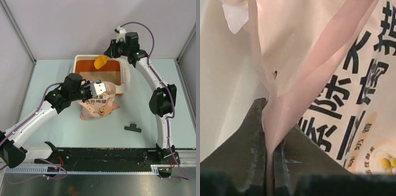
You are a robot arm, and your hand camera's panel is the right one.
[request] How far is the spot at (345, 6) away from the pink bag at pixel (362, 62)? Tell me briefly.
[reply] Approximately 8 centimetres.
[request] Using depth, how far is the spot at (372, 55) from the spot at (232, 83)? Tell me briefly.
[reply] Roughly 16 centimetres.
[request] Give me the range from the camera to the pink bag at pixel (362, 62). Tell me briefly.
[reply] Looks like 19 centimetres.
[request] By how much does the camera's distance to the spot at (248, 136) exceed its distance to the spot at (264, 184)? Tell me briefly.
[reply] 3 centimetres, approximately.
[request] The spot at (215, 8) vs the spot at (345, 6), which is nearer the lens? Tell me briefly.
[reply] The nearer one is the spot at (345, 6).
